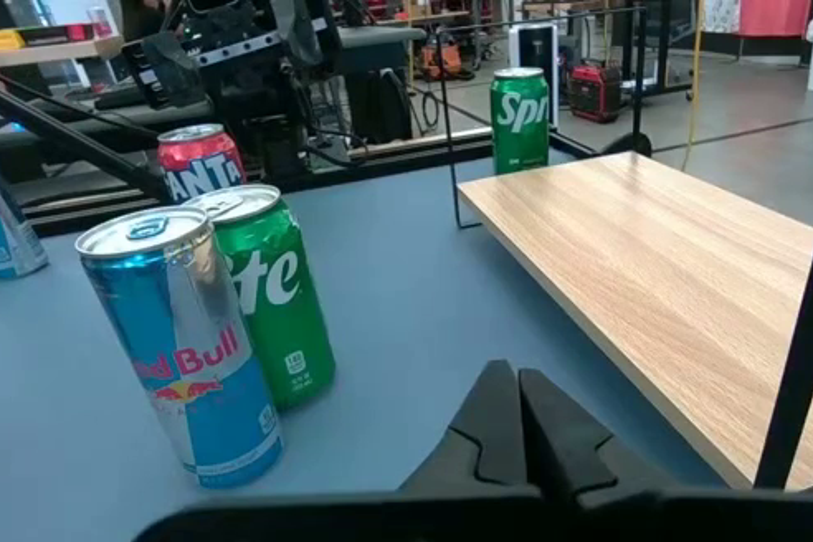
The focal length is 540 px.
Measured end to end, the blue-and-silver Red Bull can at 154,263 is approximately 5.5 inches.
